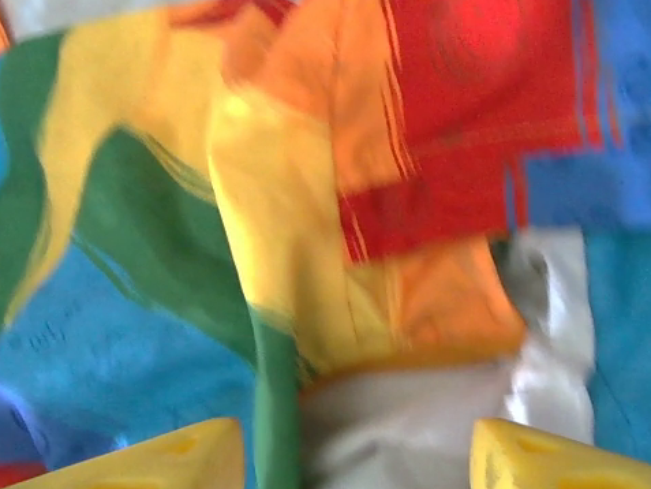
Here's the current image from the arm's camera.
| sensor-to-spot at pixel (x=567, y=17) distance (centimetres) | 14.0 |
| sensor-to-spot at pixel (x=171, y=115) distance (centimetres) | 22.3 |
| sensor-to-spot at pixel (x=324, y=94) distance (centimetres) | 16.3 |
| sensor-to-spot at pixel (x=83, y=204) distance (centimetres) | 22.2 |
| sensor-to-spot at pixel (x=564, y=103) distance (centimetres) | 14.4 |
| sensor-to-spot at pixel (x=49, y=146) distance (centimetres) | 24.9 |
